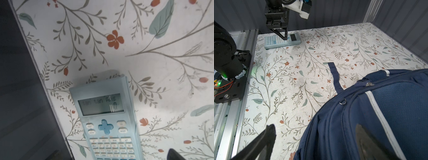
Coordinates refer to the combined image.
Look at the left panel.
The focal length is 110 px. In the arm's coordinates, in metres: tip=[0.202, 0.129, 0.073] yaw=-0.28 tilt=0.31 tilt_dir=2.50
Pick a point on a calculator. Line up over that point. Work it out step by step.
Calculator: pixel (109, 130)
Going straight down, the gripper lands at: (123, 124)
Offset right in the picture ≈ -0.019 m
Offset up in the picture ≈ -0.014 m
Picture right, in the arm's axes = (cos(yaw), sin(yaw)) = (cos(-0.28), sin(-0.28)) = (0.961, -0.276)
Picture up, in the arm's axes = (-sin(yaw), cos(yaw)) = (0.276, 0.961)
Move = offset right × picture right + offset up × picture up = -0.019 × (0.961, -0.276) + (-0.014) × (0.276, 0.961) = (-0.022, -0.008) m
New position = tip + move = (0.202, 0.129) + (-0.022, -0.008) = (0.180, 0.121) m
Distance to move = √((-0.022)² + (-0.008)²) = 0.023 m
Lined up before the move (within 0.02 m)? 0.023 ≥ 0.02, so no
